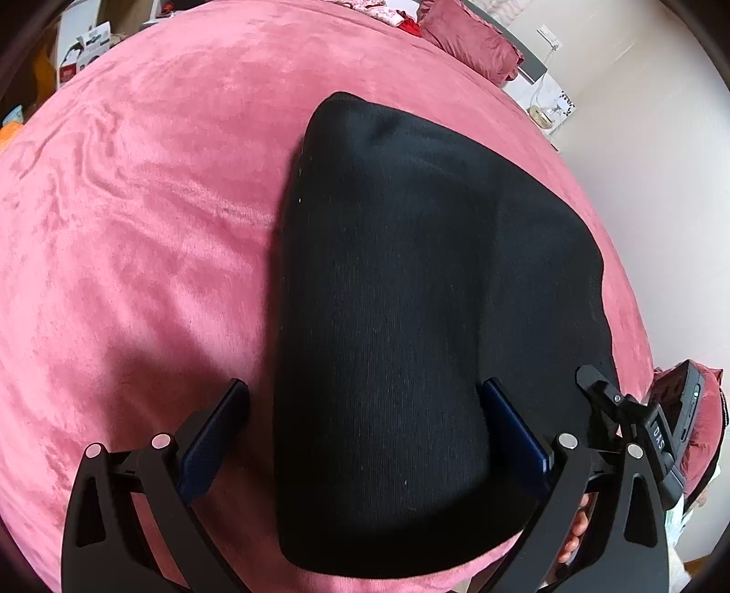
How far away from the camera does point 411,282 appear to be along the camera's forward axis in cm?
10.7

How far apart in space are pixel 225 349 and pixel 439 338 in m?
0.08

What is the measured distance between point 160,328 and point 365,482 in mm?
96

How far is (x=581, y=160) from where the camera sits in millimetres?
1476

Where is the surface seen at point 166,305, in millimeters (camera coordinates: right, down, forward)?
(-82, 0, 95)

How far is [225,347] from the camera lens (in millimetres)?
102

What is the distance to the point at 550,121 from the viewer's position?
4.686ft

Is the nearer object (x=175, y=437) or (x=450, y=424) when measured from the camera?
(x=175, y=437)

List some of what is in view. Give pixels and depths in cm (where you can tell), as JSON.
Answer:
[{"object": "white wall", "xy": [661, 182]}, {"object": "dark pink pillow", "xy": [474, 39]}, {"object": "pink bed cover", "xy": [136, 227]}, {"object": "black pants", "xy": [410, 297], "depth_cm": 10.4}]

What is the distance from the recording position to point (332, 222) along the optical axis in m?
0.11

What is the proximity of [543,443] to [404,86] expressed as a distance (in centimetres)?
42.5

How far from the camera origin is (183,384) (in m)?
0.09

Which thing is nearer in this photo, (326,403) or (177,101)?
(326,403)

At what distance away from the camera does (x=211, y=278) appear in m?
0.11

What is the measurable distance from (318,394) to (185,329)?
0.199 feet

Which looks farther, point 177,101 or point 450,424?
point 177,101

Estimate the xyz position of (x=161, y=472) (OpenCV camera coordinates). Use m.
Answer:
(-0.048, 0.040, 0.045)

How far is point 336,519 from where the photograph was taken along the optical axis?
2.74 inches
